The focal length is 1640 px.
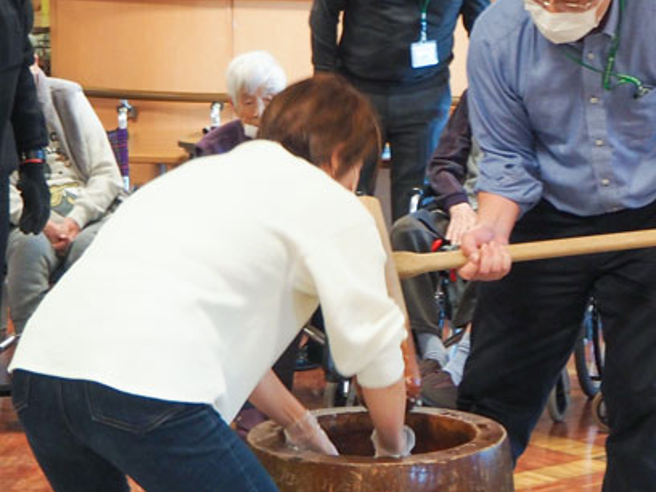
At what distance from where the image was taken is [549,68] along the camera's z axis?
8.49 feet

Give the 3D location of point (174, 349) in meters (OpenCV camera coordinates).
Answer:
(-0.18, 0.12, 1.92)

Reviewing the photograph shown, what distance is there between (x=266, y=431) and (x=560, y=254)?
549mm

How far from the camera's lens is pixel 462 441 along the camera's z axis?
8.27 feet

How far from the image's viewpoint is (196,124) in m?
6.87

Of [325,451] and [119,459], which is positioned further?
[325,451]

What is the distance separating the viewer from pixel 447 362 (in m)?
4.45

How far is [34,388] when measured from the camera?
2.02 m

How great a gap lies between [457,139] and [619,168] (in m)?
1.74

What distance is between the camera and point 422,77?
5012 mm

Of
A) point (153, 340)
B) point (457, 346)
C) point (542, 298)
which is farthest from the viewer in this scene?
point (457, 346)

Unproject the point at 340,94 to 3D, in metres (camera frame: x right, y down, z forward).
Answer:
(0.02, -0.20, 2.13)

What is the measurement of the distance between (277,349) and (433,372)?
7.70ft

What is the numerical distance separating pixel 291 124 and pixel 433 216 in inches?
96.3

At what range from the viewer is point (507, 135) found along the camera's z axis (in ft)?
8.72

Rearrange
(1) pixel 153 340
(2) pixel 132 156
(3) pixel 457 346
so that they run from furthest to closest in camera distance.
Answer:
(2) pixel 132 156 → (3) pixel 457 346 → (1) pixel 153 340

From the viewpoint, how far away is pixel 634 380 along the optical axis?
266 cm

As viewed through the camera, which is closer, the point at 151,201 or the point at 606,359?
the point at 151,201

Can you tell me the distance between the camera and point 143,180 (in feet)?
21.8

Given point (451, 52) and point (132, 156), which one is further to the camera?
point (132, 156)

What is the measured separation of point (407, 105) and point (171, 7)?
2103 millimetres

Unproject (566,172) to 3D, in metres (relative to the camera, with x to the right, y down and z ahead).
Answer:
(0.39, -0.12, 2.64)

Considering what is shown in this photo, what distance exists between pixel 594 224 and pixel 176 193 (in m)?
0.91
